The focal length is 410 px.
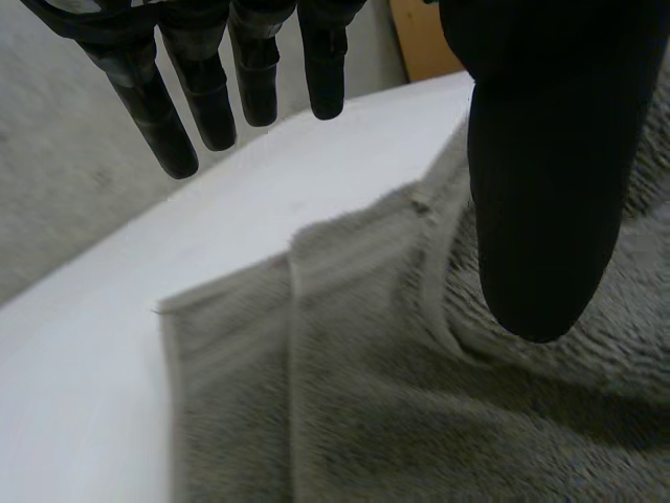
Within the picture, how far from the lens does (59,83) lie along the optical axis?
0.538 metres

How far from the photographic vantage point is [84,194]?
0.566 metres

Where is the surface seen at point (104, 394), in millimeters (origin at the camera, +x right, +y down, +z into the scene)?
(-147, 88, 258)

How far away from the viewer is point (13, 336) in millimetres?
399

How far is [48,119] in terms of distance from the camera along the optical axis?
53.0cm

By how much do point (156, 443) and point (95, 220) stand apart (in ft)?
1.545

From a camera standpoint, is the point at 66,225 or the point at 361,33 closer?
the point at 66,225

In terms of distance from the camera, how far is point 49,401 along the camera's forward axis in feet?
0.904

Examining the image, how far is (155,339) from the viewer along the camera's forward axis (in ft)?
0.961

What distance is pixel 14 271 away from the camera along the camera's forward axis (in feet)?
1.650

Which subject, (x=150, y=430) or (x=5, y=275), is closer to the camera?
(x=150, y=430)

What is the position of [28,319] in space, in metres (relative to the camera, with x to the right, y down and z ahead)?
(-0.321, 0.067, 0.425)

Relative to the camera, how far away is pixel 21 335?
0.394 meters

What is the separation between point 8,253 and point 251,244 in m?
0.350

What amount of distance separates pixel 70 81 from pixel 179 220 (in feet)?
0.819

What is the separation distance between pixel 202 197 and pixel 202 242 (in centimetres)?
17.7

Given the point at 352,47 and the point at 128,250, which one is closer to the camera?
the point at 128,250

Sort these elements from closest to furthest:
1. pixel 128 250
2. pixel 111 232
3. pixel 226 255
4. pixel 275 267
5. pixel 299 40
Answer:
pixel 275 267 → pixel 226 255 → pixel 128 250 → pixel 111 232 → pixel 299 40

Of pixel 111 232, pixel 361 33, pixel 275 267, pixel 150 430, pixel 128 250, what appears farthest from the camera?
pixel 361 33

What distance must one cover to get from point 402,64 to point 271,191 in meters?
0.972

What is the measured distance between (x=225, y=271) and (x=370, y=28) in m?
1.012

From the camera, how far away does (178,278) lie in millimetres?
367

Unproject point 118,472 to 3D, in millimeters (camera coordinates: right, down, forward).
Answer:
(-106, 106, 198)
